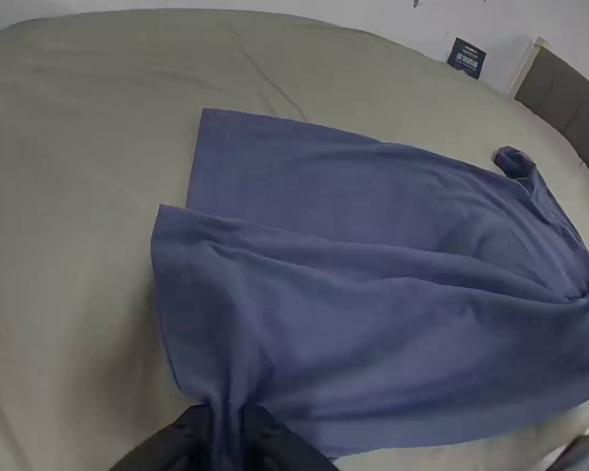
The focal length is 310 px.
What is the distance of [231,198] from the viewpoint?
221 mm

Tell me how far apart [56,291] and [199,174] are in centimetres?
13.7

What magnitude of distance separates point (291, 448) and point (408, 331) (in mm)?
135

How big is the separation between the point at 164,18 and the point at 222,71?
420 mm

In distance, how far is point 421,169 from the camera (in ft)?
1.07

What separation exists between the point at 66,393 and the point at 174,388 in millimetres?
62

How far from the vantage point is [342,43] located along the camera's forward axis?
0.68 metres

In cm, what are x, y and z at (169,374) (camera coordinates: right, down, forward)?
(-6.4, 7.3, 14.1)

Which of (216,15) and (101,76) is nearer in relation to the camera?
(101,76)

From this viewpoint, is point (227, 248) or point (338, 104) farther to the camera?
point (338, 104)

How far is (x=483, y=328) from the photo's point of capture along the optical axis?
21.2cm

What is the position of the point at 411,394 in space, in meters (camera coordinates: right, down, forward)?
(0.074, 0.090, 0.161)

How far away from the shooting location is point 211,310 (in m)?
0.15

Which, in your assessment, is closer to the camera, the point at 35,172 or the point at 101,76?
the point at 35,172

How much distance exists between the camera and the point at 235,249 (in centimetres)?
18.0

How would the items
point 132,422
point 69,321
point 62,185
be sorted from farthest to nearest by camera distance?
point 62,185
point 69,321
point 132,422

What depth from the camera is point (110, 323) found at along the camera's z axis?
147 mm

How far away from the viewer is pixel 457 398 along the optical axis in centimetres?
16.9

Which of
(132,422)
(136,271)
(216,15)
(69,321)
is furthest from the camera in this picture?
(216,15)

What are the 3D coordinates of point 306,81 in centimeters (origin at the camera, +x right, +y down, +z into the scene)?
(2.5, -22.4, 42.0)

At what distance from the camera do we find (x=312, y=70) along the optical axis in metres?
0.46

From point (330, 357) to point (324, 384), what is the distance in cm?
1.5

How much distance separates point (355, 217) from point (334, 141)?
10.1 cm
